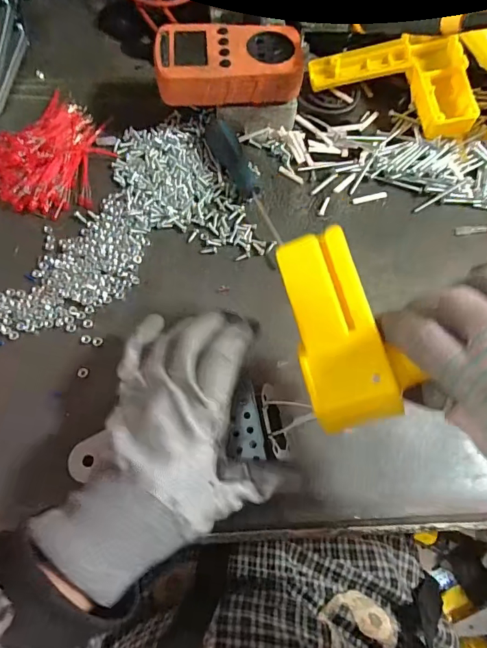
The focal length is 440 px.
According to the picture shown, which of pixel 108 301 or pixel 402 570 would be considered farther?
pixel 402 570

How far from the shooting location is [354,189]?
412 millimetres

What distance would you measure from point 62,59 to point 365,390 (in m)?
0.459

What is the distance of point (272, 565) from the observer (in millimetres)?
426

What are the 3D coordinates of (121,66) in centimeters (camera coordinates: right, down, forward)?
(-13.0, -27.4, 46.2)

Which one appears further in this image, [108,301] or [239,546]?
[239,546]

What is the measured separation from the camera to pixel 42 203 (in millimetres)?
380

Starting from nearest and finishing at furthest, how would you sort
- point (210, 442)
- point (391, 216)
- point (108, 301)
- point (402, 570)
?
1. point (210, 442)
2. point (108, 301)
3. point (391, 216)
4. point (402, 570)

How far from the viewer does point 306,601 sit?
38.4 cm

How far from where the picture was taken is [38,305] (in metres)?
0.350

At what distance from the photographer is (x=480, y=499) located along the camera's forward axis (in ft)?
1.029

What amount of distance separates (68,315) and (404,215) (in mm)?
311

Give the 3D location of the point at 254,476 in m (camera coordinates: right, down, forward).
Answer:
(0.007, 0.089, 0.255)

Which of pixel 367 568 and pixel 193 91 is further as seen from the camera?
pixel 367 568

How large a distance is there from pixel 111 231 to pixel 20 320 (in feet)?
0.340

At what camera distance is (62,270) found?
0.361 m

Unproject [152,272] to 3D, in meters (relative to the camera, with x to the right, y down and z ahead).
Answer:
(-0.077, -0.044, 0.369)

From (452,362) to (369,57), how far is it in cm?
37.8

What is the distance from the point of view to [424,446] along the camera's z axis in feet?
1.086

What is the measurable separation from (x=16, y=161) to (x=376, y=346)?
1.134ft

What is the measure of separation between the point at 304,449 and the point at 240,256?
0.168 meters

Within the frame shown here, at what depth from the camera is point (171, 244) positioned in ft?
1.242

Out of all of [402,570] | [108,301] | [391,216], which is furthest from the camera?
[402,570]
